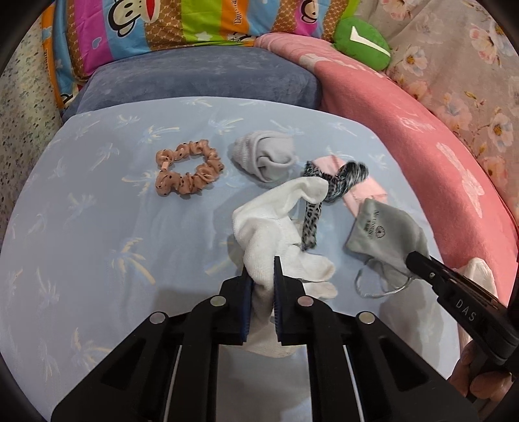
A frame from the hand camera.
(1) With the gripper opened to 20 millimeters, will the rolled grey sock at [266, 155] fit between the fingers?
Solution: No.
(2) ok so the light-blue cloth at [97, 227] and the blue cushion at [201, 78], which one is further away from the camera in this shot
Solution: blue cushion
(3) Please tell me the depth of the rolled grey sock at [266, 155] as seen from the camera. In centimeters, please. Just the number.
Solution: 17.7
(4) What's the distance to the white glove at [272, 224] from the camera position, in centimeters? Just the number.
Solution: 12.5
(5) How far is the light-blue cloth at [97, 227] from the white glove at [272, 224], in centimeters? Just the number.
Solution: 16.6
